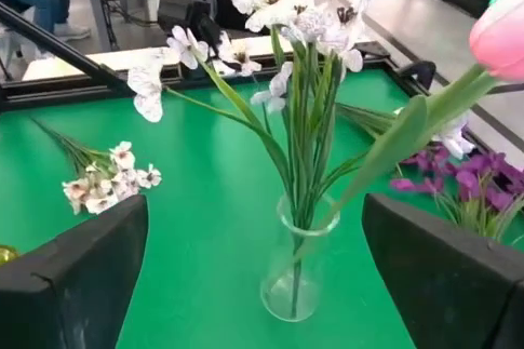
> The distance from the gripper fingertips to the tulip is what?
around 11.0 centimetres
